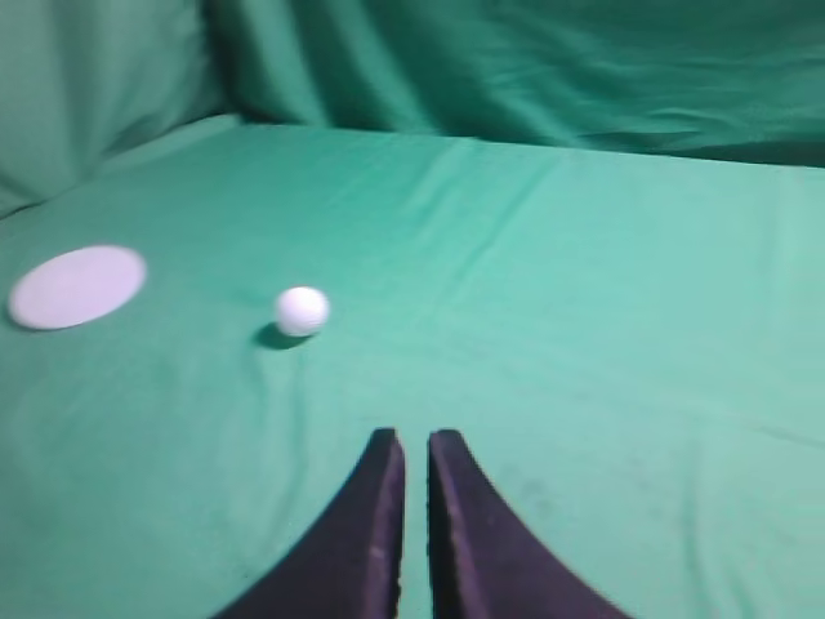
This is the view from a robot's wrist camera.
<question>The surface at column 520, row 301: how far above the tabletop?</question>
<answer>0.0 centimeters.</answer>
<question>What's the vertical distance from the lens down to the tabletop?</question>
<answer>32.1 centimeters.</answer>
